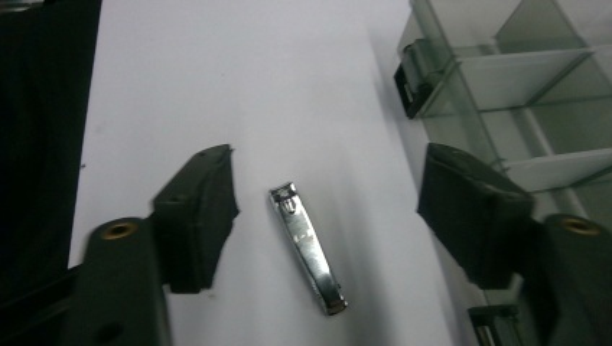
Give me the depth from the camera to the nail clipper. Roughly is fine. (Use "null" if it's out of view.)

5 inches.

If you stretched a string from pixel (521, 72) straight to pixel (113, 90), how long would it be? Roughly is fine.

8 inches.

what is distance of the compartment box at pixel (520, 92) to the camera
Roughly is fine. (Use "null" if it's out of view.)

6 inches.

